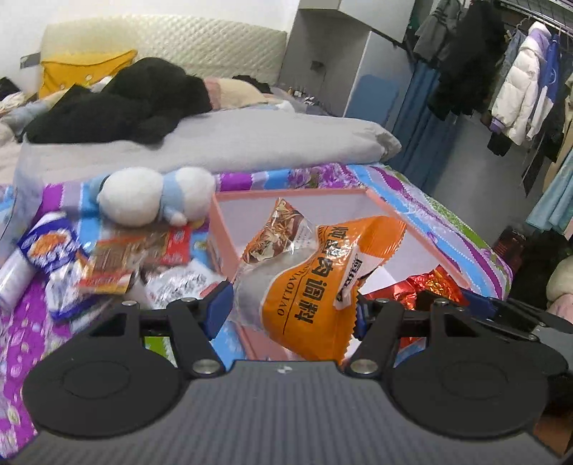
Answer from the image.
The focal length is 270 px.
In this image, the surface at (474, 245) is behind the surface at (138, 187) by roughly 32 centimetres.
Comparing how far the surface at (140, 46) and the surface at (494, 122) are from the camera, the farther is the surface at (140, 46).
From the lens, the surface at (127, 200) is about 40 centimetres away.
In this image, the depth of the surface at (442, 262) is roughly 41 centimetres.
Measured from the camera, the surface at (280, 178) is 66 centimetres away.
Going straight from the surface at (474, 245) to the surface at (494, 122) covers 74 centimetres.
The surface at (138, 187) lies at a distance from the surface at (127, 200) of about 3 centimetres.
Going straight from the surface at (280, 178) to the surface at (140, 46) covers 152 centimetres.
